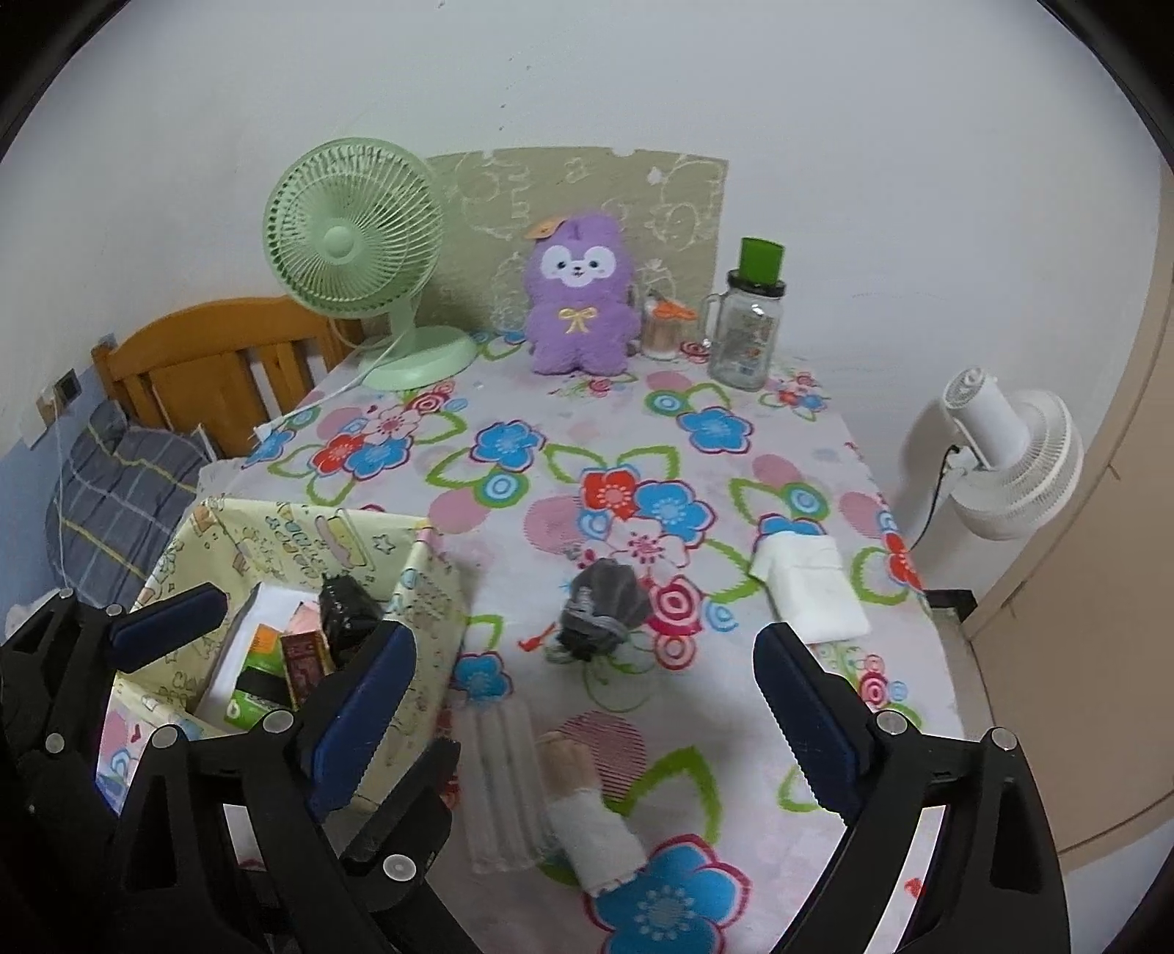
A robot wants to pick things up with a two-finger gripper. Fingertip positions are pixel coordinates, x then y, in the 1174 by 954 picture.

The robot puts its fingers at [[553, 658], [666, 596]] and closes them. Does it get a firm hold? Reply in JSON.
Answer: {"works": true}

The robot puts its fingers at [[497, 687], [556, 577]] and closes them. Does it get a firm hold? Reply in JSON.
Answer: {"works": false, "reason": "misses"}

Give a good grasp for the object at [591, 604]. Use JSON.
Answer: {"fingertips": [[560, 589], [641, 646]]}

